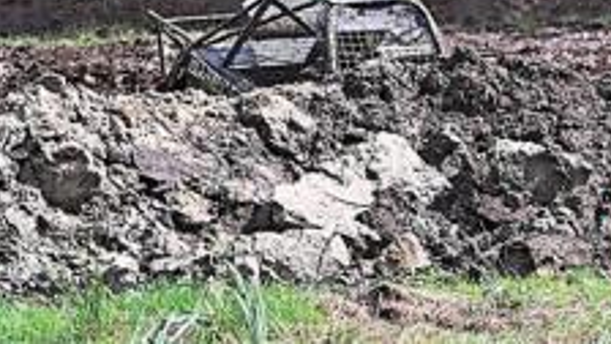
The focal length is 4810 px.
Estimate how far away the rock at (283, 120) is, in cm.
2128.1
